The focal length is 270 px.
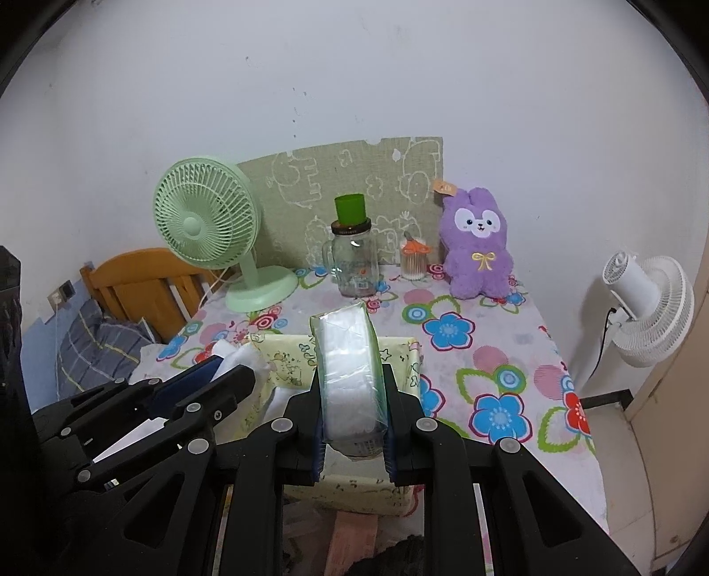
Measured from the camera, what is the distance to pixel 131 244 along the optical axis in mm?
710

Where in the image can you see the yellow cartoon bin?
(406, 359)

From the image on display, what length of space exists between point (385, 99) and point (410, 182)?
0.605 ft

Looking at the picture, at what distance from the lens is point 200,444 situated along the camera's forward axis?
64 millimetres

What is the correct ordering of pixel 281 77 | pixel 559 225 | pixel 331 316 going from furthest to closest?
pixel 559 225
pixel 281 77
pixel 331 316

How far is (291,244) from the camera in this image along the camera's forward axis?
64.0cm

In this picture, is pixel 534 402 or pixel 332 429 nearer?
pixel 332 429

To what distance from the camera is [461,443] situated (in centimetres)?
6.7

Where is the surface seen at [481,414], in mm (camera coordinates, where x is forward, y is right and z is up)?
(277, 152, -131)

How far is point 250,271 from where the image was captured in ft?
1.82

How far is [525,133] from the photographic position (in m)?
0.40

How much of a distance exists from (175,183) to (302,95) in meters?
0.31

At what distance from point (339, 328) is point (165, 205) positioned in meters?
0.45

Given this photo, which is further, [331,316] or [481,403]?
[481,403]

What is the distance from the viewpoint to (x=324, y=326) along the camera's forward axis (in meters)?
0.11

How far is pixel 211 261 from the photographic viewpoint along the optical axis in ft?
1.45

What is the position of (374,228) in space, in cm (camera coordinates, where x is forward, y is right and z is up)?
(58.7, 4.9, 16.5)

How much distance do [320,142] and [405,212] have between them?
0.768 feet
